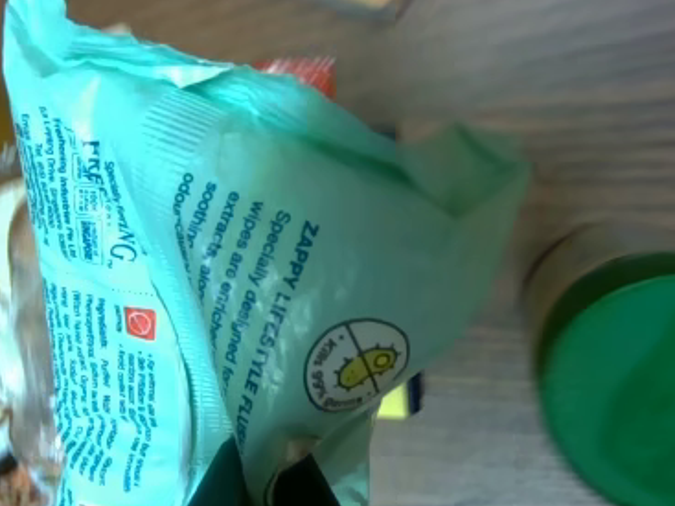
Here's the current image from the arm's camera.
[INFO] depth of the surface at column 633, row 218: 224 millimetres
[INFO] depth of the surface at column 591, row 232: 228 millimetres
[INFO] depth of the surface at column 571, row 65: 219 millimetres
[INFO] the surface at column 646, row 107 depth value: 216 millimetres
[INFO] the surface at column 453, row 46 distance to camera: 227 millimetres
